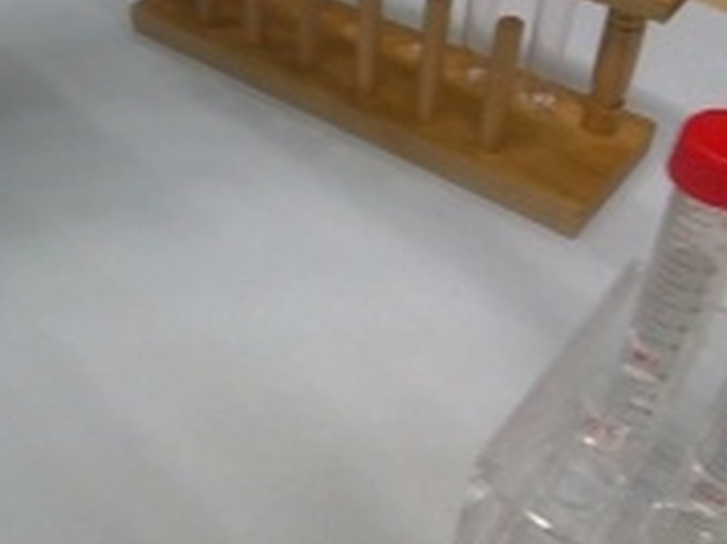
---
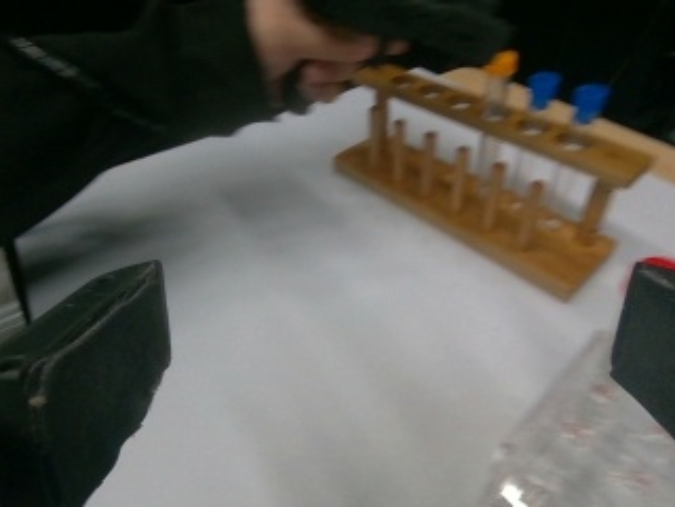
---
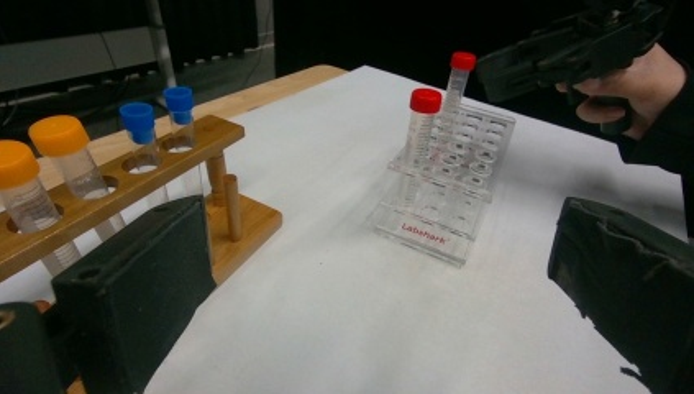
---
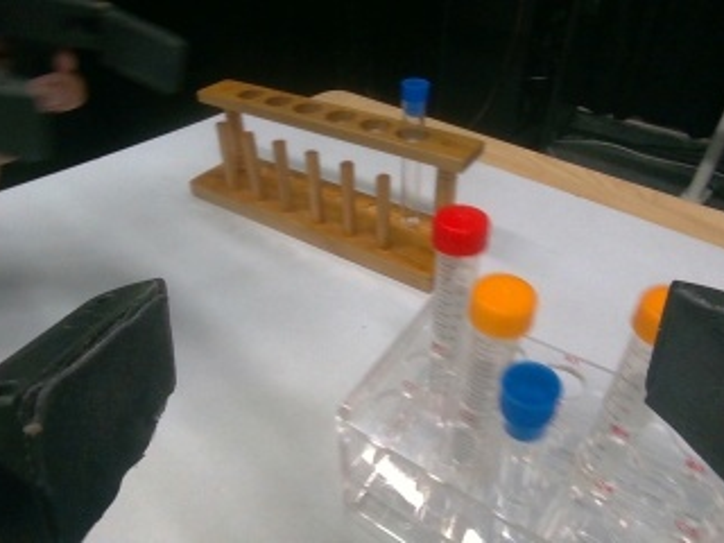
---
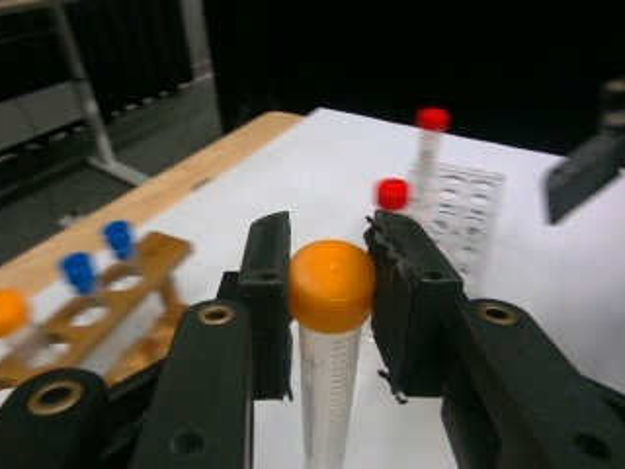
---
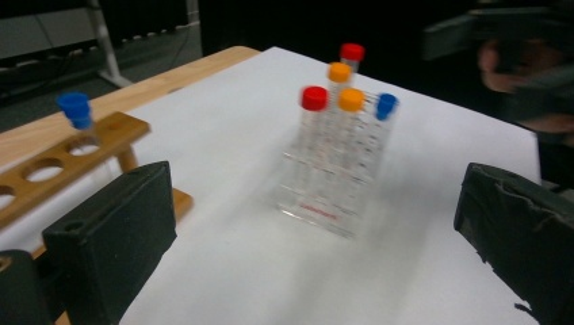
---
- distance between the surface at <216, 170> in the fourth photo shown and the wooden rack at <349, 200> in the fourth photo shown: 167mm
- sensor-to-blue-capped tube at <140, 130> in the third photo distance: 197mm
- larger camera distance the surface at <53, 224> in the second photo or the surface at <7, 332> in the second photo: the surface at <7, 332> in the second photo
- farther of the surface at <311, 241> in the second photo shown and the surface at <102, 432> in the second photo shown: the surface at <311, 241> in the second photo shown
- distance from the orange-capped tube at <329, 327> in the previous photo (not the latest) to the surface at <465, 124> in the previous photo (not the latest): 1061mm
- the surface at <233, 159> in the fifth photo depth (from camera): 594mm
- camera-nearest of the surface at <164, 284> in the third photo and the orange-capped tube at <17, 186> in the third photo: the surface at <164, 284> in the third photo
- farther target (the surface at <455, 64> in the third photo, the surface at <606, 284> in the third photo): the surface at <455, 64> in the third photo
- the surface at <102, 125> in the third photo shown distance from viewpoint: 1553mm
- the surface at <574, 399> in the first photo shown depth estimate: 210mm
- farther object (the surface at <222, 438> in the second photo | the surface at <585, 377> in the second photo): the surface at <222, 438> in the second photo
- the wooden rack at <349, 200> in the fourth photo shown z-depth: 344mm
